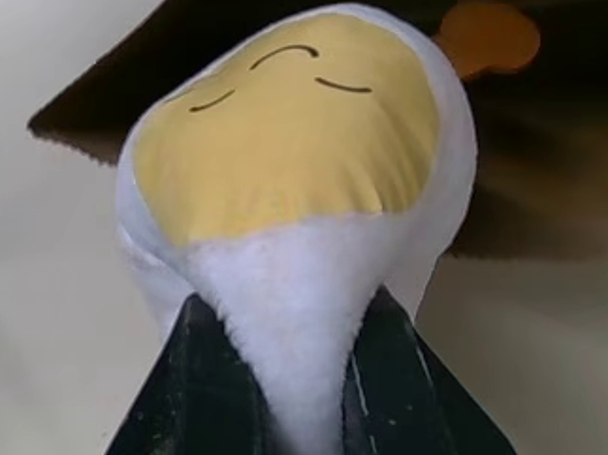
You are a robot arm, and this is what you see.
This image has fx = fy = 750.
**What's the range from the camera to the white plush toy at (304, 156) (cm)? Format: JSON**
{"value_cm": 8.1}

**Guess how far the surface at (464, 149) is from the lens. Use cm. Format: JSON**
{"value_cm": 10.7}

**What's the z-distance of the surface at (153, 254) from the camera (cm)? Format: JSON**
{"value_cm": 9.1}

